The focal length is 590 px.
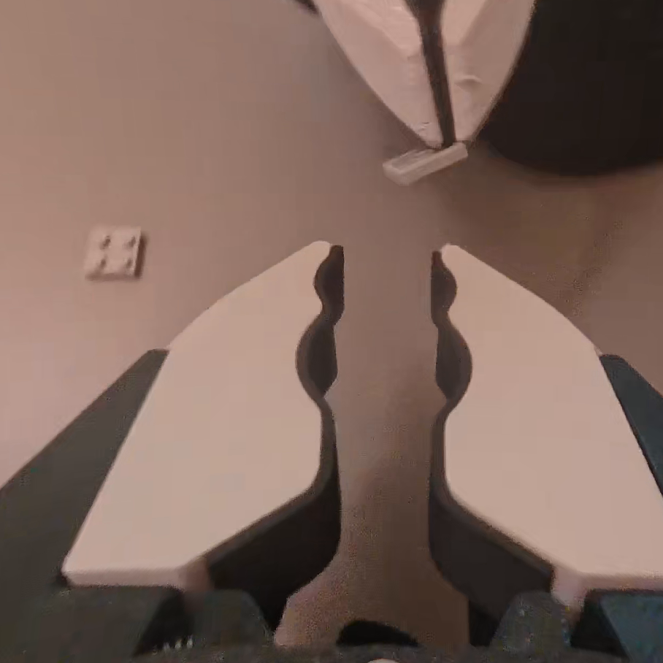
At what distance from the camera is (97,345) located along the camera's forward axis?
0.632 feet

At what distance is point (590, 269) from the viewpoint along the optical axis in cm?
19.8

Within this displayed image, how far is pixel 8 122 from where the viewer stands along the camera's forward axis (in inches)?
8.71

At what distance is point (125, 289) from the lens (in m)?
0.199

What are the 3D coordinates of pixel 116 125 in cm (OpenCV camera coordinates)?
(-7.7, -7.8, 22.1)

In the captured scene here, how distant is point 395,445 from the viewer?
0.591 ft

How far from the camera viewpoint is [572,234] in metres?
0.203

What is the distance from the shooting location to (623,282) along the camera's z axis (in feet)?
0.643

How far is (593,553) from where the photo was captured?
6.4cm

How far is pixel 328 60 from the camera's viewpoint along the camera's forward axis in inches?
9.09
